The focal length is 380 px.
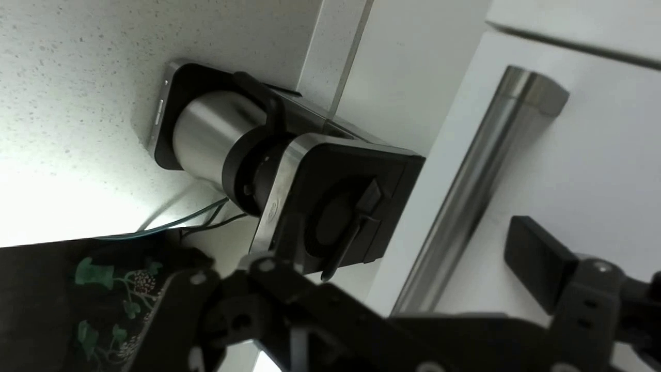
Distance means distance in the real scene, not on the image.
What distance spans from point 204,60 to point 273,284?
0.58 meters

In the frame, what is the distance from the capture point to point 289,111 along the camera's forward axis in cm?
56.7

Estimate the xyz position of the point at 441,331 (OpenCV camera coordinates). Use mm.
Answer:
(26, 34, 90)

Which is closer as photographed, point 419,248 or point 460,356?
point 460,356

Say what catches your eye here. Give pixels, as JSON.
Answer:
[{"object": "cabinet handle", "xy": [463, 196]}]

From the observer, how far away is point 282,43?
691mm

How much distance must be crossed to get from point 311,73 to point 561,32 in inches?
23.99

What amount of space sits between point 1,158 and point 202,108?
0.832 feet

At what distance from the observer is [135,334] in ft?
3.20

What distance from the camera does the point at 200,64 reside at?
563mm

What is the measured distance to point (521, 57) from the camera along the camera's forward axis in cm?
17.0

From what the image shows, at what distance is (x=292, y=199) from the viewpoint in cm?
39.2

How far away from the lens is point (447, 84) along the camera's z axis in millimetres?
570

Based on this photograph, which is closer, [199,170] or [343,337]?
[343,337]

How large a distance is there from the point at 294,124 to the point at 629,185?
1.442 feet

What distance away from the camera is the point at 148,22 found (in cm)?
52.4

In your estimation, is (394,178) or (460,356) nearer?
(460,356)

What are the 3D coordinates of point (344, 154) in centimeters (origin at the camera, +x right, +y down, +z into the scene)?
(1.2, -3.6, 41.4)
